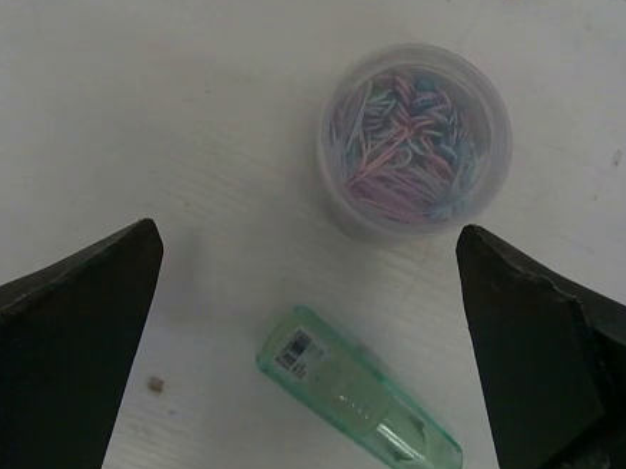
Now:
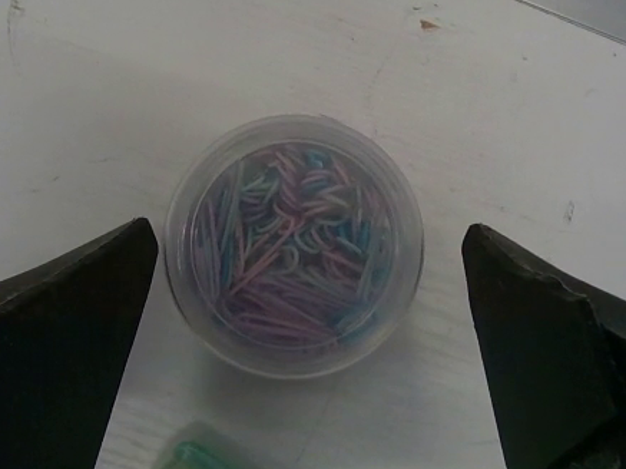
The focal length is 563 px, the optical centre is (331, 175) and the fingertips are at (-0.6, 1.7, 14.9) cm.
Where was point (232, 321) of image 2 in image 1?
[354, 202]
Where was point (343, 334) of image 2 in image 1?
[438, 220]
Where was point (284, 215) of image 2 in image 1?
[398, 125]
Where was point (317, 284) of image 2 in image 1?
[422, 178]
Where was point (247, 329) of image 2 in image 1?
[365, 208]
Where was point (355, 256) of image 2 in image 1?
[452, 161]
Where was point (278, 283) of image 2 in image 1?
[391, 176]
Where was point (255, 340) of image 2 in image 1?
[371, 217]
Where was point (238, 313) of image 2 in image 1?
[358, 197]
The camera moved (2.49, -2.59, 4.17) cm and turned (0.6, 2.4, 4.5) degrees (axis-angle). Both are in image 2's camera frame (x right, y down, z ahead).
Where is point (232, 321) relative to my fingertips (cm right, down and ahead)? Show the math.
Same point in image 1: (354, 202)
Lens distortion: small
Corrected for the turn = (354, 202) rotated by (-0.6, -2.4, -4.5) degrees = (333, 207)
Shift in y = 207 − 321 = -114 px
Pixels from centre = 207 − 175 = 32 px
Depth = (focal length × move down − pixels from centre × move ahead) / shift = (563 × (-2.59) − 32 × 4.17) / (-114) = (-1458.17 − 133.44) / (-114) = -1591.61 / (-114) = 14.0 cm
Right of the camera = (x − centre x) × depth / focal length = (232 − 331) × 14.0 / 563 = -2.5 cm
Down from the camera = (y − centre y) × depth / focal length = (321 − 175) × 14.0 / 563 = 3.6 cm
Offset = (right, down, depth) − fingertips = (-2.5, 3.6, 14.0) − (-0.6, 1.7, 14.9) = (-1.9, 1.9, -0.9) cm
Between the fingers? yes
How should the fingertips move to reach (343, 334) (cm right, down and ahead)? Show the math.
Same point in image 1: (438, 220)
Lens distortion: small
Corrected for the turn = (438, 220) rotated by (-0.6, -2.4, -4.5) degrees = (417, 218)
Shift in y = 218 − 334 = -116 px
Pixels from centre = 218 − 175 = 43 px
Depth = (focal length × move down − pixels from centre × move ahead) / shift = (563 × (-2.59) − 43 × 4.17) / (-116) = (-1458.17 − 179.31) / (-116) = -1637.48 / (-116) = 14.1 cm
Right of the camera = (x − centre x) × depth / focal length = (343 − 331) × 14.1 / 563 = 0.3 cm
Down from the camera = (y − centre y) × depth / focal length = (334 − 175) × 14.1 / 563 = 4.0 cm
Offset = (right, down, depth) − fingertips = (0.3, 4.0, 14.1) − (-0.6, 1.7, 14.9) = (0.9, 2.3, -0.8) cm
Between the fingers? yes
